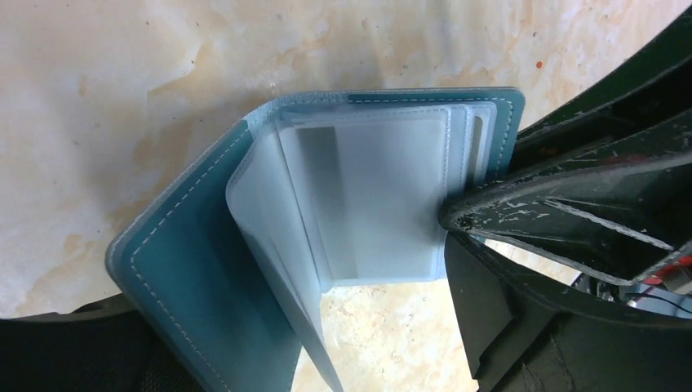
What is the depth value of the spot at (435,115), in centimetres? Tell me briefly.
In this image, the depth of the spot at (435,115) is roughly 11.1 cm.
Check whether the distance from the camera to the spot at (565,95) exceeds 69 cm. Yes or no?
No.
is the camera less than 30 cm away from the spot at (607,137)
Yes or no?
Yes.
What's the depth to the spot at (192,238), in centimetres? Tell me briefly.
Measured from the camera, the spot at (192,238) is 7.9 cm away.
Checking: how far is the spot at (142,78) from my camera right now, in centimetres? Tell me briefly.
The spot at (142,78) sits 11.9 cm from the camera.
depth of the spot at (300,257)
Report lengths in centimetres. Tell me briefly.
The estimated depth of the spot at (300,257) from the camera is 13.9 cm.
